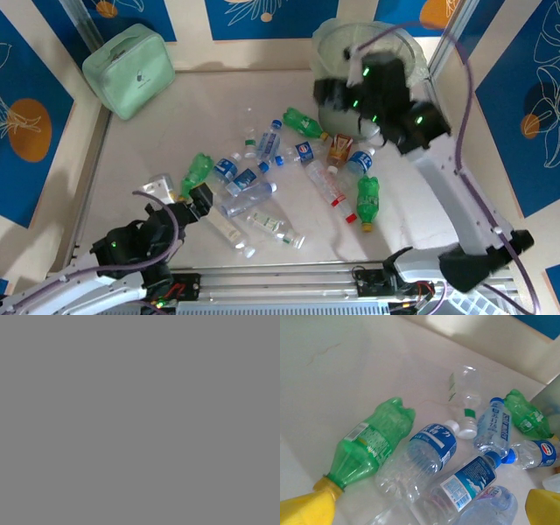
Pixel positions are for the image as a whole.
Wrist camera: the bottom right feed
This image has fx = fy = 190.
Tell me how far into the scene the green bottle near (x=370, y=443) sits, measured from the camera. (Unit: m)
I'd say 0.229 m.
Left or right: which way must the jaws travel to line up with the green bottle near (x=370, y=443)?
The green bottle near (x=370, y=443)? left.
